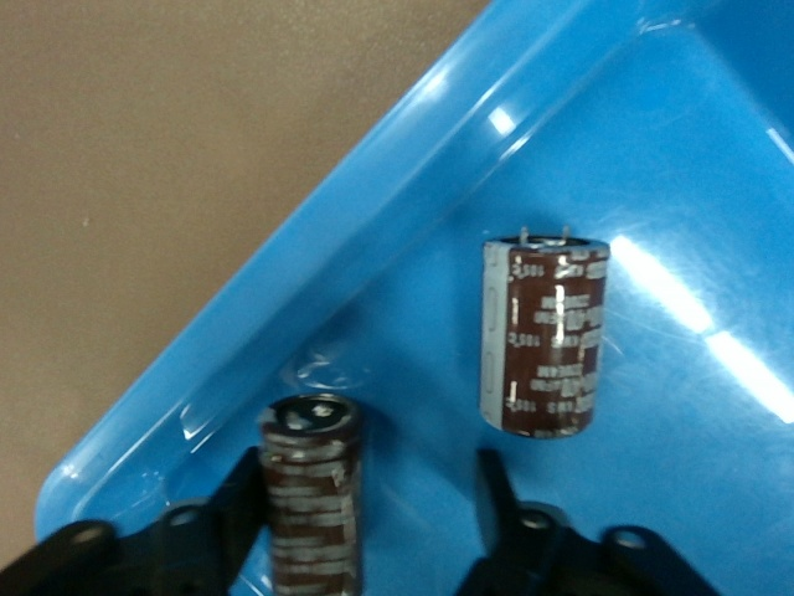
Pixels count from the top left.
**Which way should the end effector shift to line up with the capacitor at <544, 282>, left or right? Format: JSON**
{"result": "right"}

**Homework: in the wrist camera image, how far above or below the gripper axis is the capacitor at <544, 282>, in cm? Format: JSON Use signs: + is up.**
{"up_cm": 7.2}

